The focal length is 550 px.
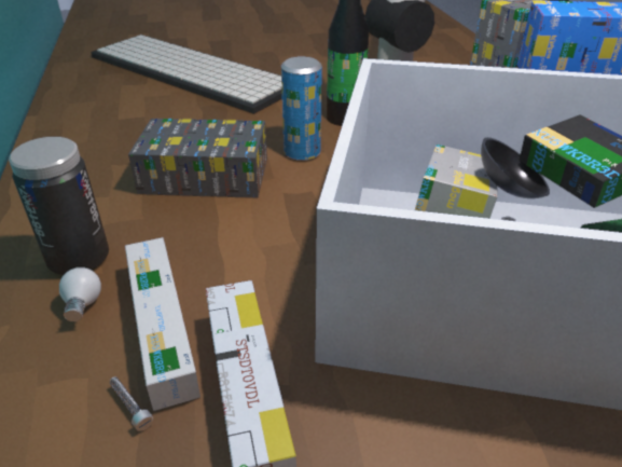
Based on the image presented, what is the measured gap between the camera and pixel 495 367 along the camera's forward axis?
1.494ft

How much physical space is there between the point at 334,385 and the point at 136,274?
0.724ft

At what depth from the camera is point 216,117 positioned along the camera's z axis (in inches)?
34.98

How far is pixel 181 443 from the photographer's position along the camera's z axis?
431mm

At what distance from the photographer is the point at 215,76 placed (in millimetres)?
981

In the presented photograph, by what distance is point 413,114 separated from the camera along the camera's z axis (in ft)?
2.110

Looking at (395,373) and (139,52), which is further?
(139,52)

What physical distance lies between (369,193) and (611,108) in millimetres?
286

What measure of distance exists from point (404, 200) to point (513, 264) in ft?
1.029

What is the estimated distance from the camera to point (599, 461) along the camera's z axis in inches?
16.63

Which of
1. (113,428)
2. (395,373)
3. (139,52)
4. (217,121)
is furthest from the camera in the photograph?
(139,52)

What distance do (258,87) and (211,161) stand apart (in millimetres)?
313

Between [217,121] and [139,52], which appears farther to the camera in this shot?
[139,52]

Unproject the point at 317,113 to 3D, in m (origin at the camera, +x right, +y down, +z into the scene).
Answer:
(0.009, -0.162, 0.739)

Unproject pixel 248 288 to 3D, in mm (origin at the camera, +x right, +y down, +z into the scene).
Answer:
(-59, 52, 514)

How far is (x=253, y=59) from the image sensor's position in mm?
1090

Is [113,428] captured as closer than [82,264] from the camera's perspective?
Yes

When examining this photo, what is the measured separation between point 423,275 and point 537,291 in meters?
0.082

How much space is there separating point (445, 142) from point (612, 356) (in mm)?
317

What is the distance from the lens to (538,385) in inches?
18.07

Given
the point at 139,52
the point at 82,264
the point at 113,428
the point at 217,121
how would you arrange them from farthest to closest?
the point at 139,52, the point at 217,121, the point at 82,264, the point at 113,428

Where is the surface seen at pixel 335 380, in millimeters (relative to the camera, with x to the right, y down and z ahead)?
(22, 128, 480)

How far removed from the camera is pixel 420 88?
62.3 centimetres
